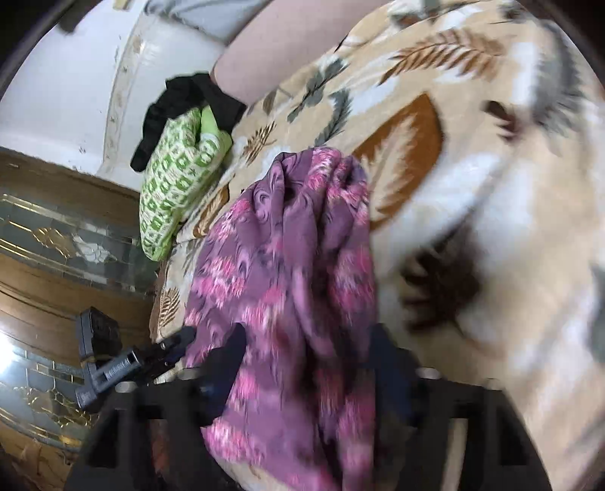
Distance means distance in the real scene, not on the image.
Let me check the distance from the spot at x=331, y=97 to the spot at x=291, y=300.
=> 300 mm.
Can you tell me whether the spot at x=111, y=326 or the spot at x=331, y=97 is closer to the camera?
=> The spot at x=111, y=326.
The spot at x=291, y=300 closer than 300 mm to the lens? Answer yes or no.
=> Yes.
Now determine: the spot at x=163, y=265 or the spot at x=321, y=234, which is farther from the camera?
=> The spot at x=163, y=265.
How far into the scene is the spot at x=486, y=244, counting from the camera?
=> 104 mm.
